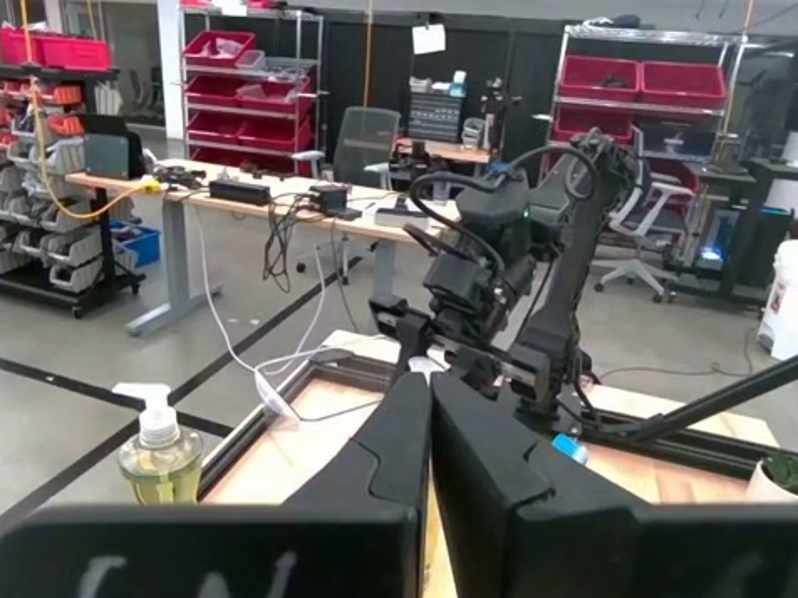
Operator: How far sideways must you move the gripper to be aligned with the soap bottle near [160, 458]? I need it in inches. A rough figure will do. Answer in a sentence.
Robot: The left-right offset of the soap bottle near [160, 458] with respect to the end effector is 7in to the left.
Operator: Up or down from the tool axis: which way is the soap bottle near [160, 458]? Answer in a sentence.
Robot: In the gripper frame, pointing straight at the soap bottle near [160, 458] requires the gripper to move down.
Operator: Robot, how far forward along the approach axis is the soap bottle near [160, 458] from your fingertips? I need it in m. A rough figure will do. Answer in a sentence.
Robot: Along the tool axis, the soap bottle near [160, 458] sits beyond the tool tip by 0.25m.
